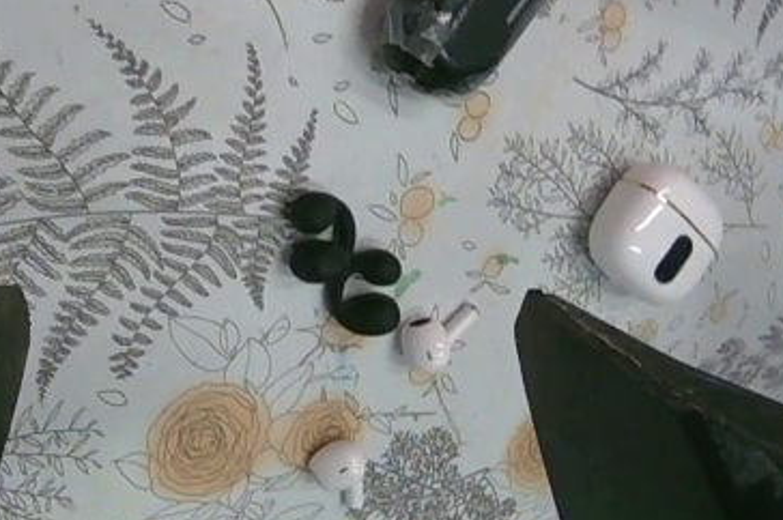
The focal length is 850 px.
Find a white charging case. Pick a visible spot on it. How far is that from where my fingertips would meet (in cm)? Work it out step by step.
Where the fingertips would meet: pixel (272, 309), depth ≈ 14.9 cm
White charging case: pixel (657, 226), depth ≈ 28.8 cm
Ahead = object depth − fingertip depth = 28.8 − 14.9 = 13.9 cm
Right of the fingertips ≈ 13.1 cm
Down from the fingertips ≈ -1.1 cm
Distance = √(ahead² + right² + down²) = √(13.9² + 13.1² + (-1.1)²) = 19.1 cm
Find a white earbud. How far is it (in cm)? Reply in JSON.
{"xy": [336, 467], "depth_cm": 27.9}
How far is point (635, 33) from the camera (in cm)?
29.0
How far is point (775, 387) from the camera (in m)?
0.392
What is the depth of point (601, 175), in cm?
30.2
